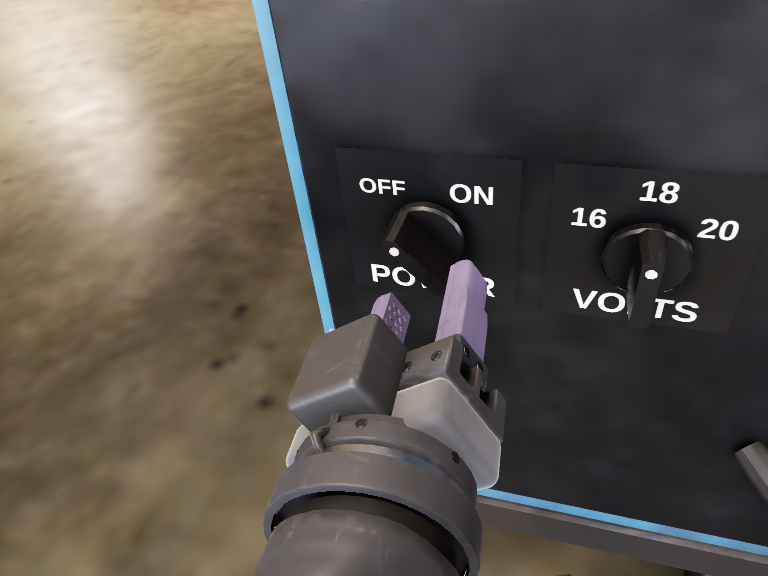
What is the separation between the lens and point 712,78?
26.2cm

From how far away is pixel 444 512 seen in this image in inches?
7.43

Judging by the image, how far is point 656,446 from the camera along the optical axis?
0.421 m

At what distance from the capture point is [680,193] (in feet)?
0.976

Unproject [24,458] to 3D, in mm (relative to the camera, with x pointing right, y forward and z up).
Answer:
(-443, 811, -210)

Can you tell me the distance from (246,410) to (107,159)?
2.548 feet

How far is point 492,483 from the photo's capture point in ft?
0.723

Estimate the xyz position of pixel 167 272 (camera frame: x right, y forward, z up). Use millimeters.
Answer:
(-348, 1059, 25)

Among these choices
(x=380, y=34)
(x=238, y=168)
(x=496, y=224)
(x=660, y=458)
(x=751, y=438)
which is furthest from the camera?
(x=238, y=168)

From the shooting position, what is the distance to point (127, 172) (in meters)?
1.308

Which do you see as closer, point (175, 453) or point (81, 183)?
point (175, 453)

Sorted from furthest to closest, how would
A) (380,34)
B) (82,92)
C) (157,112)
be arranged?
(82,92) → (157,112) → (380,34)

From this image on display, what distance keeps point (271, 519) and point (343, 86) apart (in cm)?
19.9

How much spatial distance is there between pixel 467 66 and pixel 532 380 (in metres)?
0.207

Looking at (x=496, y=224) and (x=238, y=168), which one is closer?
(x=496, y=224)

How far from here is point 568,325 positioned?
0.373m

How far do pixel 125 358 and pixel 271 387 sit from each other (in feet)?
0.746

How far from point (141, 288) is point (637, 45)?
916 millimetres

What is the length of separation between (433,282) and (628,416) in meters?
0.169

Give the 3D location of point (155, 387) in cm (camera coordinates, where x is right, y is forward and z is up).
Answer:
(-30.5, 87.8, -13.3)

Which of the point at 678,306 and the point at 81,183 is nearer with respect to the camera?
the point at 678,306

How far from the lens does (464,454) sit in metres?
0.213

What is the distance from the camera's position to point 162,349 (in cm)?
93.0
